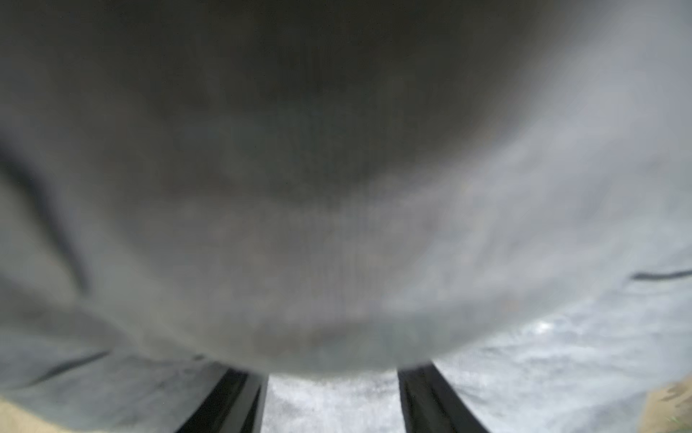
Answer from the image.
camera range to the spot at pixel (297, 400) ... 4 inches.
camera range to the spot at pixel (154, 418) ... 4 inches.
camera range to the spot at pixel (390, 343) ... 4 inches.
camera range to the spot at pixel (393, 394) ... 4 inches.
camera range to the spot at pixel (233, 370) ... 3 inches.
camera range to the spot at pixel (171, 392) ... 4 inches.
